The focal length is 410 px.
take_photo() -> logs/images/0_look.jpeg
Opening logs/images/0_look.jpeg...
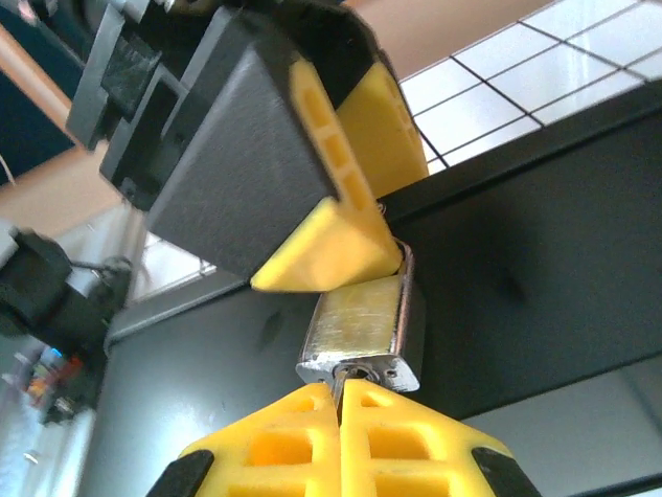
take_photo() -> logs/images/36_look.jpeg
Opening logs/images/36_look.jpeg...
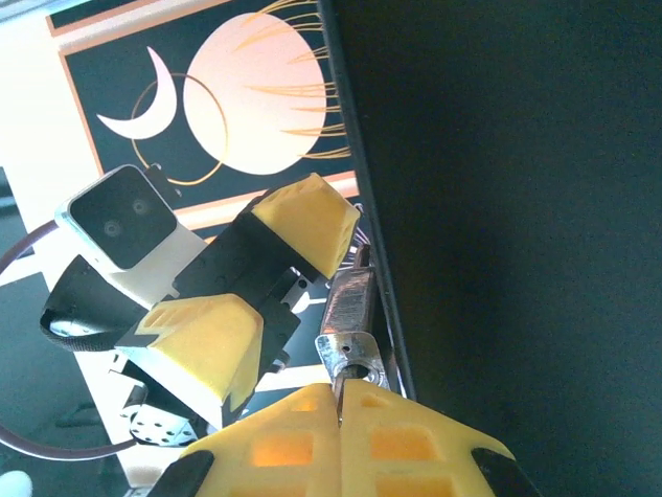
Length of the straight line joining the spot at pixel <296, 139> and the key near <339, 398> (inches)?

They're about 25.9 inches apart.

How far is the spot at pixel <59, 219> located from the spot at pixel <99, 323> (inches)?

approx 3.9 inches

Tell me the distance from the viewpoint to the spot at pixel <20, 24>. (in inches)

Maybe 28.9 inches.

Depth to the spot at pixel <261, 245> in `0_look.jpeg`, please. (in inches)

I'd say 4.1 inches.

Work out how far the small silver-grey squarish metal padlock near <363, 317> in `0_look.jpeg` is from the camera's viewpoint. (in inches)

4.1 inches, roughly.

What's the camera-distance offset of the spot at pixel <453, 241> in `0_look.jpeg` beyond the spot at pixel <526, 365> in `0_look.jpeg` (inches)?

The spot at pixel <453, 241> in `0_look.jpeg` is farther by 1.2 inches.

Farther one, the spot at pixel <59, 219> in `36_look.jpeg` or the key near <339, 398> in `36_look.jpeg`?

The spot at pixel <59, 219> in `36_look.jpeg`.

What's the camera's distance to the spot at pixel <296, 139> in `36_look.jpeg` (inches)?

About 27.6 inches from the camera.

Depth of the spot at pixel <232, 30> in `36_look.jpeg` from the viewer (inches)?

About 26.6 inches.

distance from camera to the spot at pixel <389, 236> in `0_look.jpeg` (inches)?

Around 4.6 inches.

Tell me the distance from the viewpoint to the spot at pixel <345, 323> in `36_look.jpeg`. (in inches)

Somewhere near 4.2 inches.

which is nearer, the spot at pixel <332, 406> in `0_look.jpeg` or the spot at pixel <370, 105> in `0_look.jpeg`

Looks like the spot at pixel <332, 406> in `0_look.jpeg`.

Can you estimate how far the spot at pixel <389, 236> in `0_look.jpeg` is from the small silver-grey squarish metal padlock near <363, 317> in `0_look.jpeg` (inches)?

It's about 1.0 inches.

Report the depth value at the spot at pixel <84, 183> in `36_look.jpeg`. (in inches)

Roughly 31.2 inches from the viewpoint.

